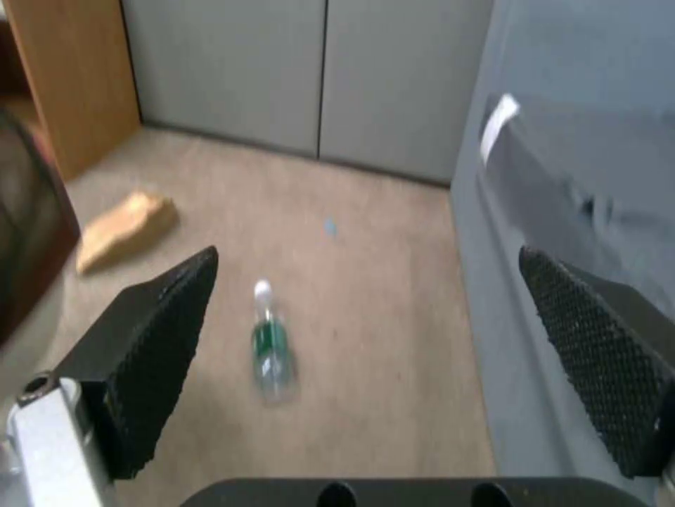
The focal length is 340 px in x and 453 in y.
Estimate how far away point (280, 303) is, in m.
0.655
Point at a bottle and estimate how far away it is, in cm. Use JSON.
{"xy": [273, 358], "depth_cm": 52.2}
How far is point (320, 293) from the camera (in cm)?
68.3
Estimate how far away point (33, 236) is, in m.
0.241
